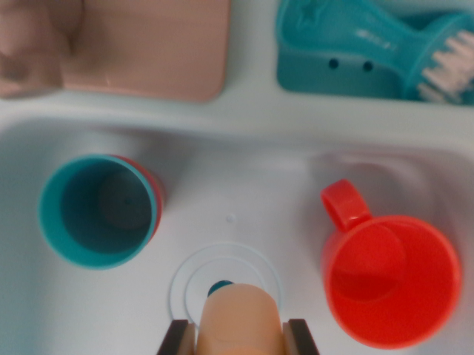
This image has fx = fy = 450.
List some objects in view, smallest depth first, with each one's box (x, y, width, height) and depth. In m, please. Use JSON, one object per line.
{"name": "brown plastic faucet", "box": [0, 0, 83, 98], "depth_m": 0.116}
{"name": "brown plastic tray", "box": [61, 0, 169, 101], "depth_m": 0.149}
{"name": "teal scrub brush", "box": [277, 0, 197, 104], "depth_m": 0.180}
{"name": "teal plastic cup", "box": [39, 155, 124, 114], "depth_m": 0.213}
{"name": "red plastic mug", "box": [321, 180, 140, 169], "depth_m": 0.234}

